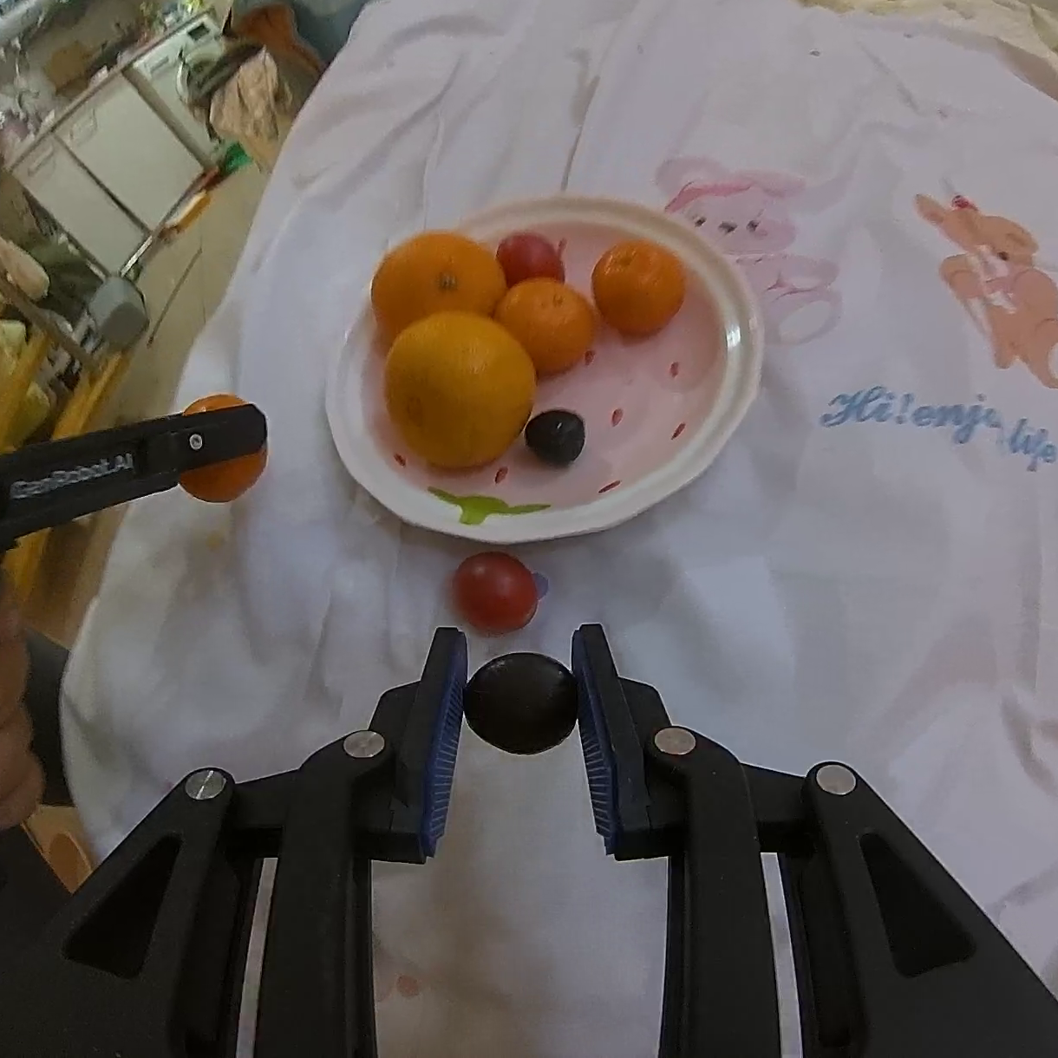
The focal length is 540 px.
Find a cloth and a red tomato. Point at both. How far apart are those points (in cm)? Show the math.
Cloth: pixel (952, 571), depth ≈ 14.5 cm
Red tomato: pixel (494, 590), depth ≈ 18.5 cm
Gap across the image ≈ 16.5 cm
Depth gap = 18.5 - 14.5 = 4.0 cm
Straight-line distance = sqrt(gap across the image^2 + depth gap^2) = sqrt(16.5^2 + 4.0^2) = 17.0 cm
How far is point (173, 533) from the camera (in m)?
0.240
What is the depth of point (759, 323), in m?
0.199
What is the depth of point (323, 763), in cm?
7.1
